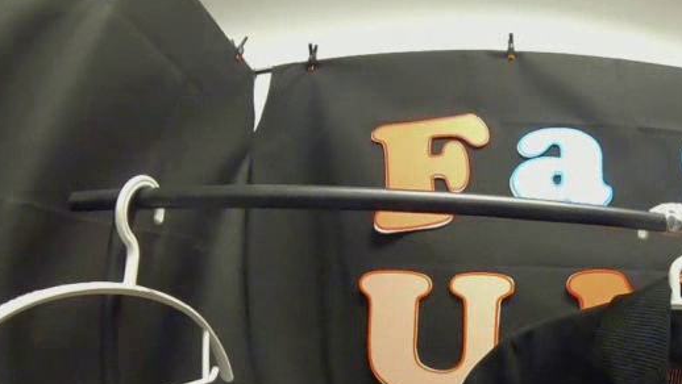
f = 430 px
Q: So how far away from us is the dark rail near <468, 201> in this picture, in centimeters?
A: The depth is 30.3 cm.
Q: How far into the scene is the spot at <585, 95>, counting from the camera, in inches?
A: 36.2 in or so.
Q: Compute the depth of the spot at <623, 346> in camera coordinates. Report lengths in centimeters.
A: Roughly 24.7 cm.
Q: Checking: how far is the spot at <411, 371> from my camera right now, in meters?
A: It's about 0.810 m away.
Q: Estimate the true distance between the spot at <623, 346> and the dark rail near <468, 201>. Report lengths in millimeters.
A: Somewhere around 179 mm.
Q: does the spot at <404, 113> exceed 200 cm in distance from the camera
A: no
